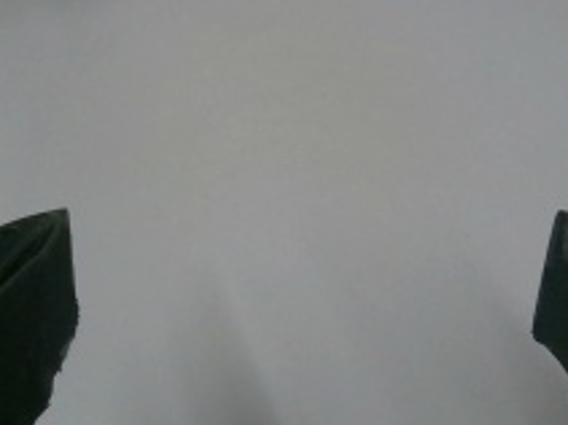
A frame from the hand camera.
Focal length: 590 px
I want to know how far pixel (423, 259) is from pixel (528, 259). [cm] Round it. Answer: Close to 3 centimeters.
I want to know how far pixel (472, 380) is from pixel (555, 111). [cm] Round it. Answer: Close to 13 centimeters.
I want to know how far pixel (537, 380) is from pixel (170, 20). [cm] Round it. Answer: Close to 25 centimeters.
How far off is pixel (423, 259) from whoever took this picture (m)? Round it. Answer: 0.20 meters from the camera.
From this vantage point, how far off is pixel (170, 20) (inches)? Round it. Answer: 13 inches from the camera.
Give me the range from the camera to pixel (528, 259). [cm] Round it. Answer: Depth: 20 centimeters.
